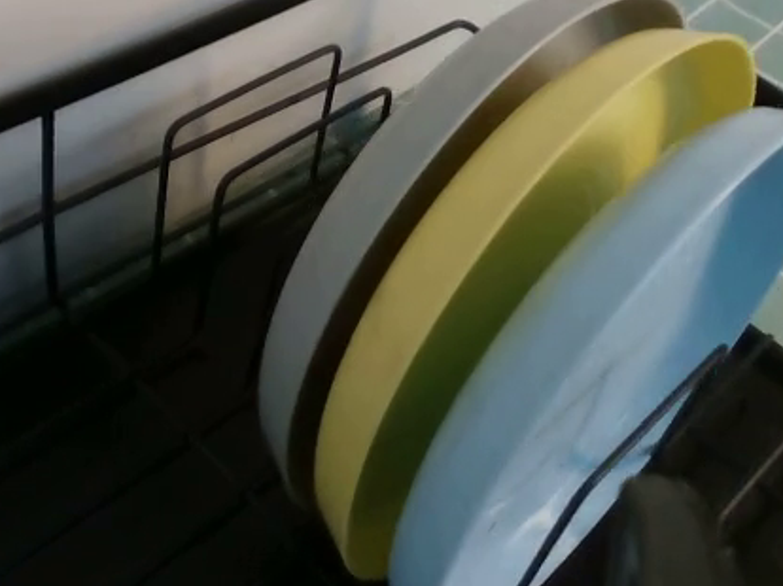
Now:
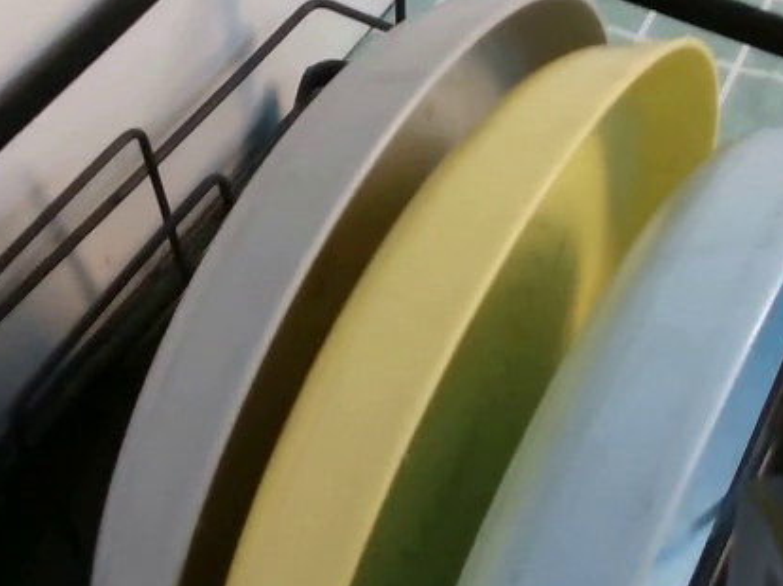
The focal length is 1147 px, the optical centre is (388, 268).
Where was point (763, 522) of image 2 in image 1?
on the gripper
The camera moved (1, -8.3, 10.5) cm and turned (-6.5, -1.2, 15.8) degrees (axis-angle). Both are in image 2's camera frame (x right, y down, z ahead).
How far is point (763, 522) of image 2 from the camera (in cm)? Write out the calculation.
In image 1: it moves with the camera, so can't triangulate
Estimated depth: about 10.4 cm
